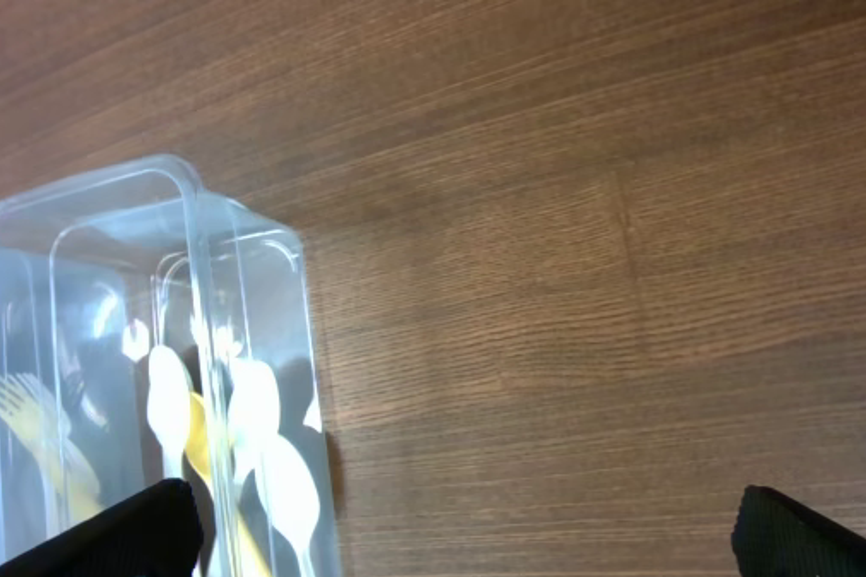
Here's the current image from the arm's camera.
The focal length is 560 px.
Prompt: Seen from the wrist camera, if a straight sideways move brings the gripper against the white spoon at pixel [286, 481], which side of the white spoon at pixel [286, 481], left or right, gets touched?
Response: right

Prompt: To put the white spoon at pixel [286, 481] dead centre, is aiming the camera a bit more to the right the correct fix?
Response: no

